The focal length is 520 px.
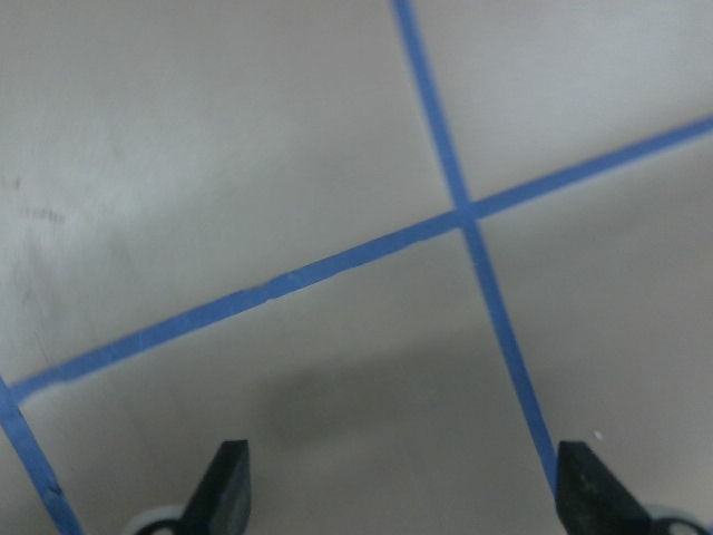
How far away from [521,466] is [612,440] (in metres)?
0.06

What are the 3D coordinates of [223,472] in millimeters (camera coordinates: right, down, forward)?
(-34, 51, 127)

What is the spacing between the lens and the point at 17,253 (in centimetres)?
24.8

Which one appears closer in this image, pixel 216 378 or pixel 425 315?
pixel 216 378

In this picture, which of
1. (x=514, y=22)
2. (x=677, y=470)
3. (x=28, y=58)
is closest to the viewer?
(x=28, y=58)

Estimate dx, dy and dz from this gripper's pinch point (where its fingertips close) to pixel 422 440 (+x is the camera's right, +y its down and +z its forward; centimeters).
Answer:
(2.1, 3.6, 11.8)

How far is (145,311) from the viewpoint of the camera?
0.26 metres

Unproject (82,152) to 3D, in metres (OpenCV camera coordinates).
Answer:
(-0.137, -0.056, 0.252)

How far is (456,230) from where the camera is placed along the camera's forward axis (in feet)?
0.93

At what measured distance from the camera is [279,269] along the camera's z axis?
267mm

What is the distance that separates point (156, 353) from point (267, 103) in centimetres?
13.8

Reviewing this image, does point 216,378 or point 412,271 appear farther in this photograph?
point 412,271

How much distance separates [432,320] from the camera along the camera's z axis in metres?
0.28

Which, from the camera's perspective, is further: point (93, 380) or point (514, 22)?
point (514, 22)

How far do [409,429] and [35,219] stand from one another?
0.22m

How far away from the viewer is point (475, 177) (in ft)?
0.93

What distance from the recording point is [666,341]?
303 mm

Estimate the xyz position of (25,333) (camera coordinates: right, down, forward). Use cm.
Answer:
(-16.3, 3.3, 24.9)

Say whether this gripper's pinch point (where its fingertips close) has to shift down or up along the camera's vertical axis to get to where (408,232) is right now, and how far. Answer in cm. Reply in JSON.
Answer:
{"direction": "up", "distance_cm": 7.7}

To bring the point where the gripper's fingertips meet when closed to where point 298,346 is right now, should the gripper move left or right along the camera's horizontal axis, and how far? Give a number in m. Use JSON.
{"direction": "left", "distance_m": 0.045}

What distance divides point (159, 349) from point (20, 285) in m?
0.07

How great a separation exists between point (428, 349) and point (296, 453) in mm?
88

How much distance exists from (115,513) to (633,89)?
358 mm

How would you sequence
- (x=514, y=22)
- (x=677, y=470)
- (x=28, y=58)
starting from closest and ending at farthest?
(x=28, y=58) < (x=514, y=22) < (x=677, y=470)

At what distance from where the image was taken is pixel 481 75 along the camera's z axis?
0.28 m

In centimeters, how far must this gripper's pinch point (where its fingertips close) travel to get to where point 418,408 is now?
12.0

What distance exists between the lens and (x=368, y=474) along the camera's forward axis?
277 millimetres
